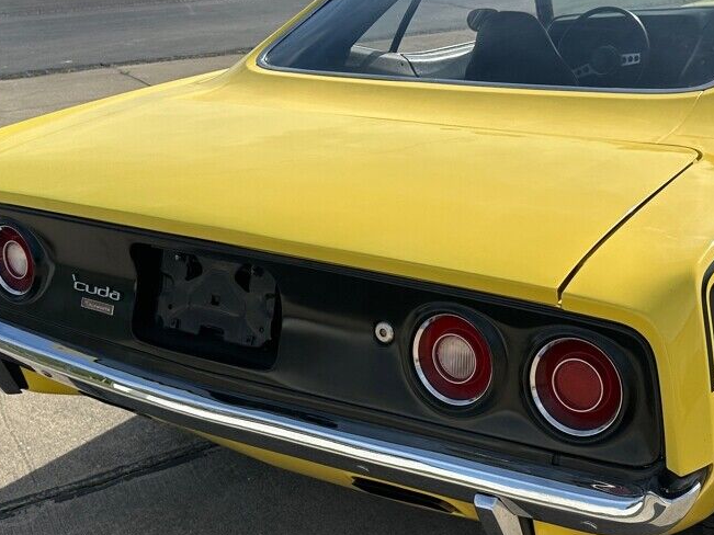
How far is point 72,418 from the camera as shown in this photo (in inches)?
139

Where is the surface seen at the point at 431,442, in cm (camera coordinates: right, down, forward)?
(13, 31, 191)

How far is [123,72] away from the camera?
9.70 meters

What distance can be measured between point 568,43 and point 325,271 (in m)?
1.26

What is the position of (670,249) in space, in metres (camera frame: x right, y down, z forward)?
(0.52, -0.03, 1.74)

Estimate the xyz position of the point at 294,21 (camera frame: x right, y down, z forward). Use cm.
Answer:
(-20, -80, 353)

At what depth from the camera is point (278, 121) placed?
2719 mm

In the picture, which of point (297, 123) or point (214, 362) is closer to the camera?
point (214, 362)

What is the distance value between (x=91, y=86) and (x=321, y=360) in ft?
24.7

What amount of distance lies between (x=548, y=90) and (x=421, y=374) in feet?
3.32

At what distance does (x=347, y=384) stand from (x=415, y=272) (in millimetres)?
298

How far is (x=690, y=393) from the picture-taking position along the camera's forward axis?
167 cm

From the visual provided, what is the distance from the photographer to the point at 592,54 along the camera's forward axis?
2.81m

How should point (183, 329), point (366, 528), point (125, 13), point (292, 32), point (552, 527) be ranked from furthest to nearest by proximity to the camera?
point (125, 13), point (292, 32), point (366, 528), point (183, 329), point (552, 527)

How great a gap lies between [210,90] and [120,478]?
1.15 meters

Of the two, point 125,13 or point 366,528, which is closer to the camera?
point 366,528

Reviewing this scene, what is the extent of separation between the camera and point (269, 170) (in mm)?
2294

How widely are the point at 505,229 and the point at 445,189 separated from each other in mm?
239

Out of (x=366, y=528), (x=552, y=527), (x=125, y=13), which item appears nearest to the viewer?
(x=552, y=527)

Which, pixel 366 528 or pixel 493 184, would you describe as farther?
pixel 366 528

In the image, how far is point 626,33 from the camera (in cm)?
284

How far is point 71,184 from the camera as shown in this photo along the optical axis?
2.42m

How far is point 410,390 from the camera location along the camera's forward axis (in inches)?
76.3
